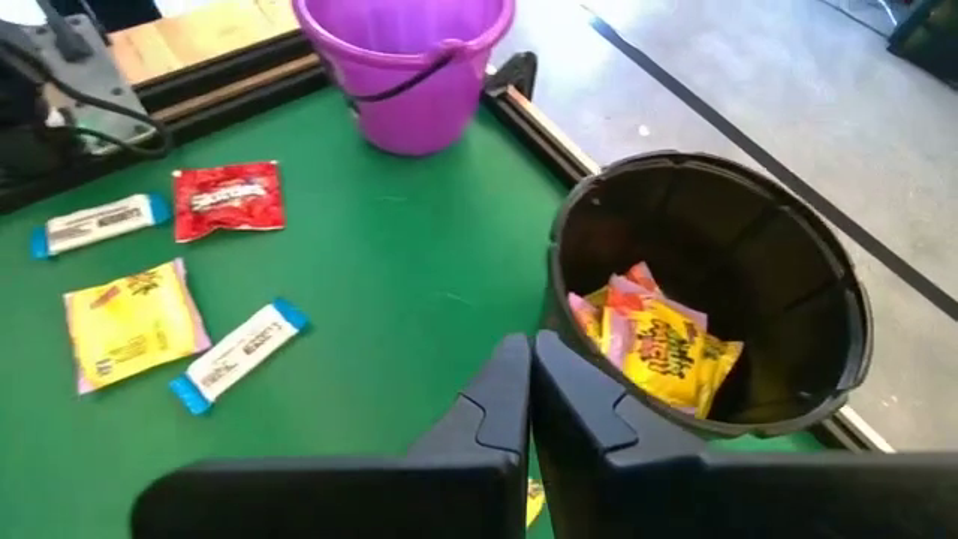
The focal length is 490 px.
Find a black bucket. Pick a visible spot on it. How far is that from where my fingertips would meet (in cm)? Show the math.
Where the fingertips would meet: pixel (535, 353), depth ≈ 10.9 cm
Black bucket: pixel (683, 211), depth ≈ 34.3 cm
Ahead = object depth − fingertip depth = 34.3 − 10.9 = 23.4 cm
Right of the fingertips ≈ 12.7 cm
Down from the fingertips ≈ -6.0 cm
Total distance = √(ahead² + right² + down²) = √(23.4² + 12.7² + (-6.0)²) = 27.3 cm
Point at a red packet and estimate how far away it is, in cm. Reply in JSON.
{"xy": [228, 196], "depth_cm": 40.4}
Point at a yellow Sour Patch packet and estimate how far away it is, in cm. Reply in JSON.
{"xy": [135, 322], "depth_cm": 34.4}
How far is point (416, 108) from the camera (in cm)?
38.2
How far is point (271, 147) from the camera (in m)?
0.45
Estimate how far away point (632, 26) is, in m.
2.08
